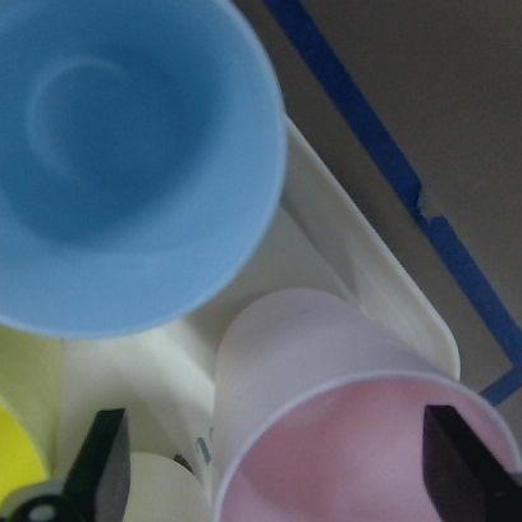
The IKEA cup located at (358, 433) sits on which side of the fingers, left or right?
right
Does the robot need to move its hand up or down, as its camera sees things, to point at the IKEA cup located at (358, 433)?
down
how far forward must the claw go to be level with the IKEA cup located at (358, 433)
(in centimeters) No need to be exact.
approx. 5 centimeters
